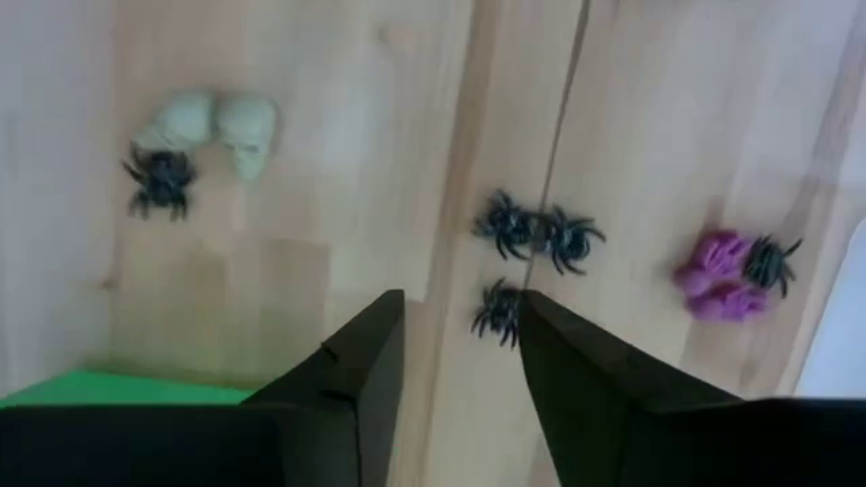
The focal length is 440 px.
Could you work out the 3D offset from the gripper's fingertips to the pale skull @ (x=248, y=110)? Three numbers please, in inches, along the camera axes: x forward, y left, z up.
(2.1, 3.1, 2.6)
Please provide the x, y, z coordinates, in inches, of the tiny black spider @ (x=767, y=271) in a frame centered at the closed fingertips of the gripper and aligned with the camera (x forward, y left, z up).
(3.8, -5.8, 0.2)
